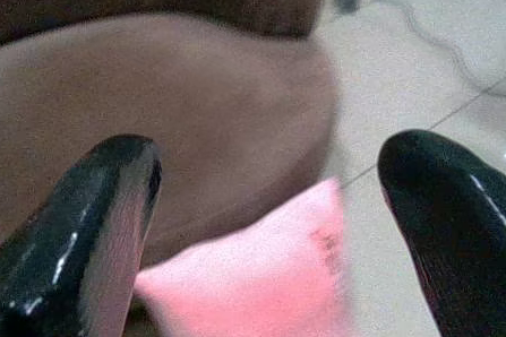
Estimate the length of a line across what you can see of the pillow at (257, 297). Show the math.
Real size: about 24.7 cm
Opposite edges: (154, 317), (344, 282)
Size in the image = sqrt((344 - 154)^2 + (317 - 282)^2) = 193 px
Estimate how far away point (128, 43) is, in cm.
80.9
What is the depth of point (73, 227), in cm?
6.5
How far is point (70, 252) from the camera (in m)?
0.06
